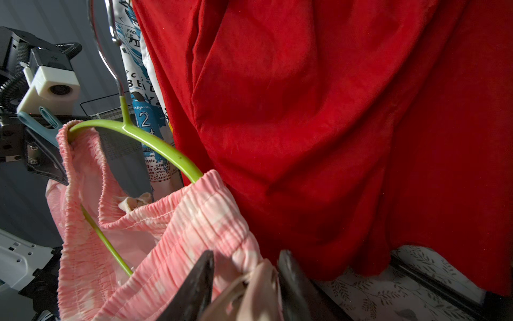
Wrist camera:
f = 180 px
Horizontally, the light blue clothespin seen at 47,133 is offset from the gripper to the left.
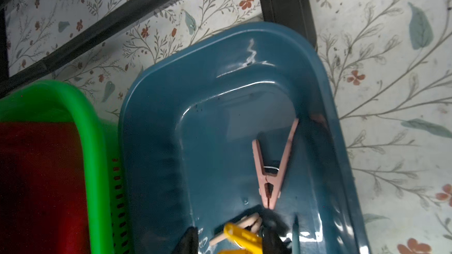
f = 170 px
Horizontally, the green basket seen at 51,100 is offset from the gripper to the left.
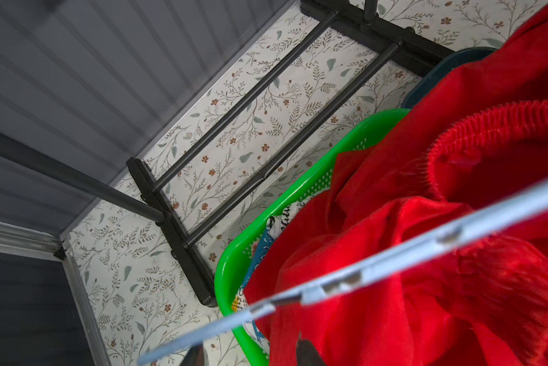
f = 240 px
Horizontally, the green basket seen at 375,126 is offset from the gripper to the right.
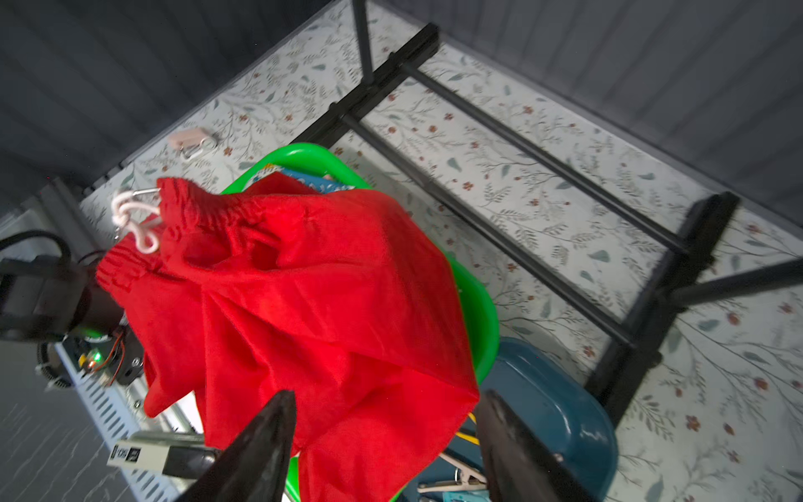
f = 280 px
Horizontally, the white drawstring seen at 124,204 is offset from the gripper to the left.
